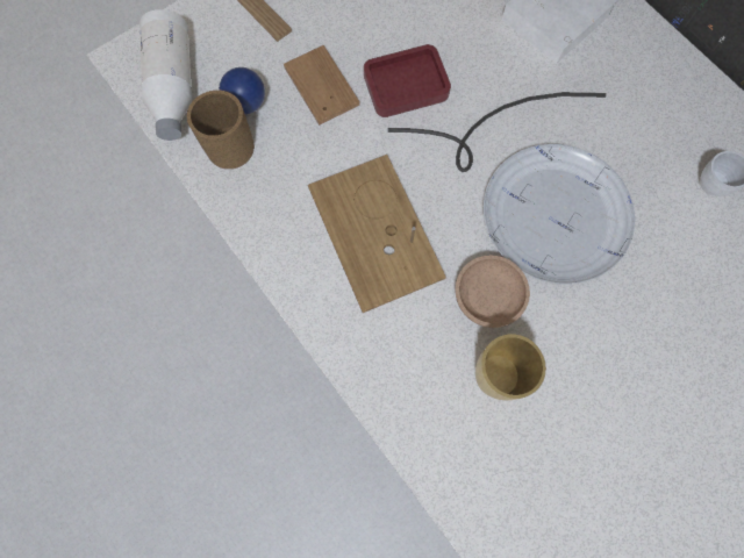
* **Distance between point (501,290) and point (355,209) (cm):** 19.9
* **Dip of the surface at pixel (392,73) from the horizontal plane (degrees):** 0
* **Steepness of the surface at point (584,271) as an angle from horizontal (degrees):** 24
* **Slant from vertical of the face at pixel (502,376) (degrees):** 90
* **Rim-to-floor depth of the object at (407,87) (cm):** 1.1
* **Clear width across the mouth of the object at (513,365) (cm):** 5.8
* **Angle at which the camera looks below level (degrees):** 74
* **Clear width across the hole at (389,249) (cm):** 1.4
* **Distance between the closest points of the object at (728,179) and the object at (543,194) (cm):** 9.1
